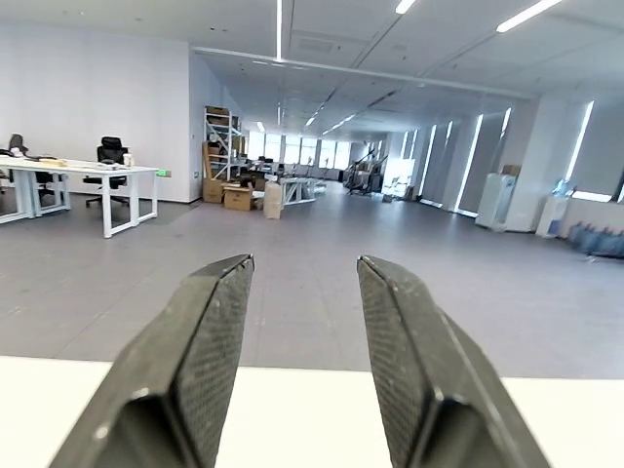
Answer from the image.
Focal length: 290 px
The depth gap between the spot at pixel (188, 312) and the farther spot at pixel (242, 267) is 2 cm.
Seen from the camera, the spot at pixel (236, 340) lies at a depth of 8 cm.
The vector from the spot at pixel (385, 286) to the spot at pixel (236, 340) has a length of 4 cm.
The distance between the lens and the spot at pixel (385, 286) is 7 cm.
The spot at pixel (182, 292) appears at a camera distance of 7 cm.
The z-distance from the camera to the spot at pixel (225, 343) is 7 cm.
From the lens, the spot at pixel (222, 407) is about 7 cm away.
